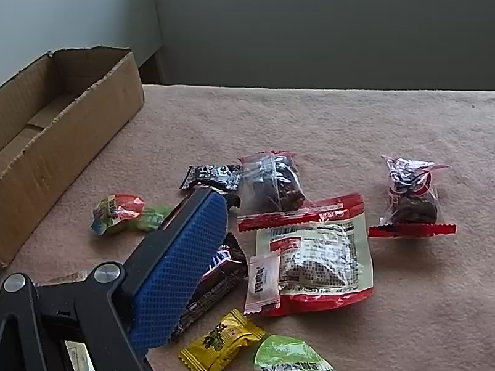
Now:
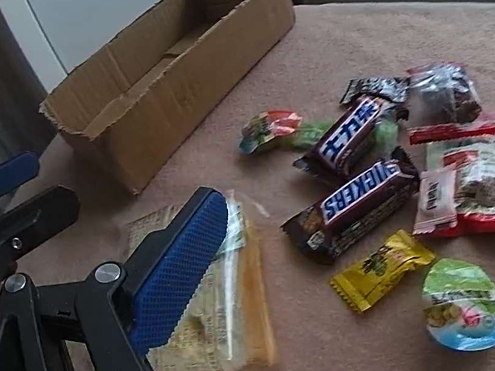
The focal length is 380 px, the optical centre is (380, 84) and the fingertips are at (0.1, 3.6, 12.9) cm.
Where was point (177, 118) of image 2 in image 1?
[36, 194]
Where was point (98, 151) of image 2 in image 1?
out of view
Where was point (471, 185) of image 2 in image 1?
[294, 269]
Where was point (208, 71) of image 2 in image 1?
[64, 150]
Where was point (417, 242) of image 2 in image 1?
[248, 321]
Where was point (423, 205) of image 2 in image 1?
[251, 288]
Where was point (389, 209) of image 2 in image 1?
[222, 291]
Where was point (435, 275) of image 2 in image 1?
[264, 350]
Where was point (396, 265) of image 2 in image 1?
[231, 341]
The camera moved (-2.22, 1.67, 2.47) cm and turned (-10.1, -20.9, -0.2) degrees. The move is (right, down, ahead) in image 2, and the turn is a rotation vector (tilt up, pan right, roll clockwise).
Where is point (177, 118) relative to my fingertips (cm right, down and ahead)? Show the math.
In image 1: (36, 194)
Lens distortion: too large to triangulate
Depth by eye ~ 26.3 cm
Right of the camera ~ -15.7 cm
Down from the camera ~ 2.6 cm
Offset = (right, down, depth) - fingertips = (-15.7, 2.6, 26.3) - (0.1, 3.6, 12.9) = (-15.8, -1.0, 13.4) cm
Is that point where the fingertips would close? no
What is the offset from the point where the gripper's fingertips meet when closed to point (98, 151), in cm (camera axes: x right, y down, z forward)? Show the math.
In image 1: out of view, so can't triangulate
Depth by eye ~ 20.6 cm
Right of the camera ~ -19.4 cm
Down from the camera ~ 4.7 cm
Offset = (right, down, depth) - fingertips = (-19.4, 4.7, 20.6) - (0.1, 3.6, 12.9) = (-19.5, 1.1, 7.7) cm
Is that point where the fingertips would close? no
